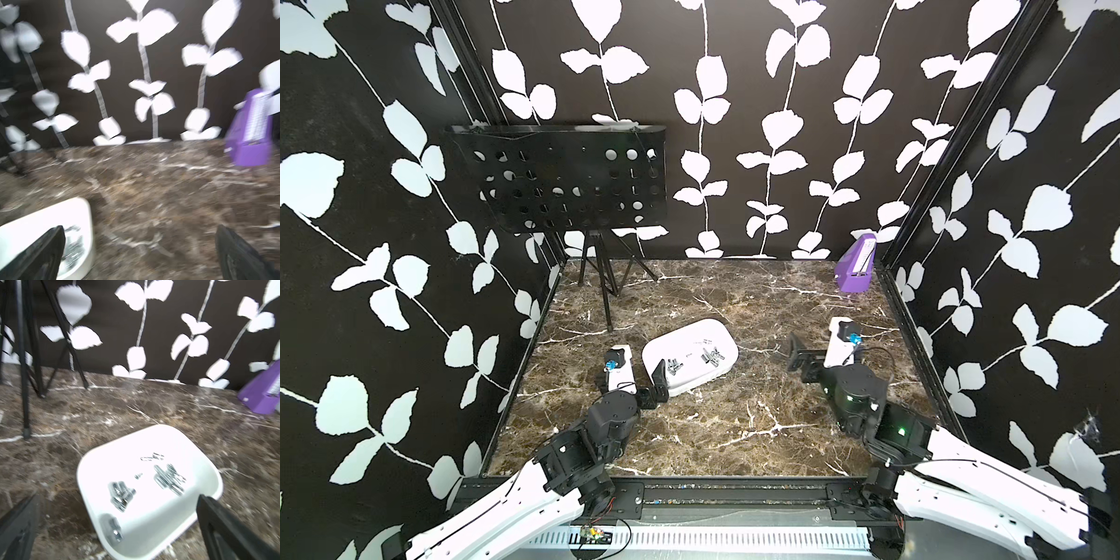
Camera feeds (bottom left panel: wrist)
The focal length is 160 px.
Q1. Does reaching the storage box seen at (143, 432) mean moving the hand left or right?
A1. Right.

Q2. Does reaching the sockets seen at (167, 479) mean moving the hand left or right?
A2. Right.

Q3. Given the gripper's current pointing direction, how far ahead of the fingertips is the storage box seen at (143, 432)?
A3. 22.6 centimeters.

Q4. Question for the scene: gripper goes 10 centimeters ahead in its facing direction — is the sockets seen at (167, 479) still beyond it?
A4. Yes.

